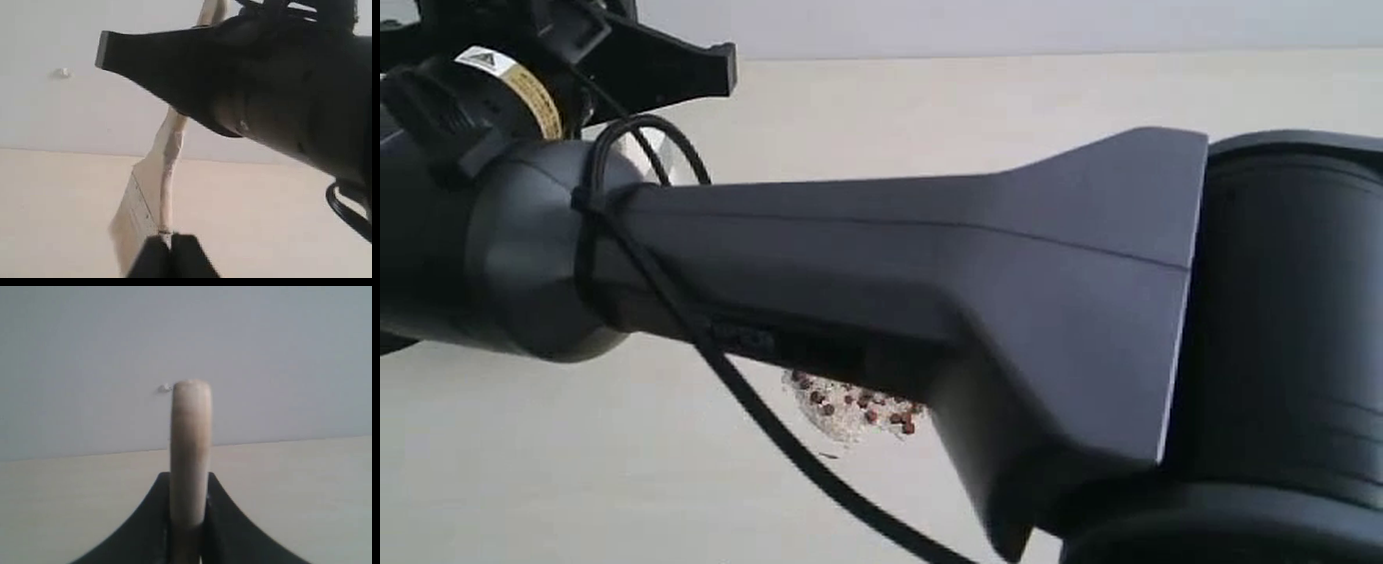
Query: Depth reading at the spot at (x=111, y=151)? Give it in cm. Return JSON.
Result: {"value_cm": 76.3}
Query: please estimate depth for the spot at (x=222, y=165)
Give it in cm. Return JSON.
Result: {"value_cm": 84.4}
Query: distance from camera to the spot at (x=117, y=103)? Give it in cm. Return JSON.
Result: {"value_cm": 73.1}
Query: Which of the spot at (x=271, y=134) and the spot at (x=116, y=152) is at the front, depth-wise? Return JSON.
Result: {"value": "spot at (x=271, y=134)"}
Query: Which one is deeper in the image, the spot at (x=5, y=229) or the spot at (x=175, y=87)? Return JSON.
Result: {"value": "spot at (x=5, y=229)"}
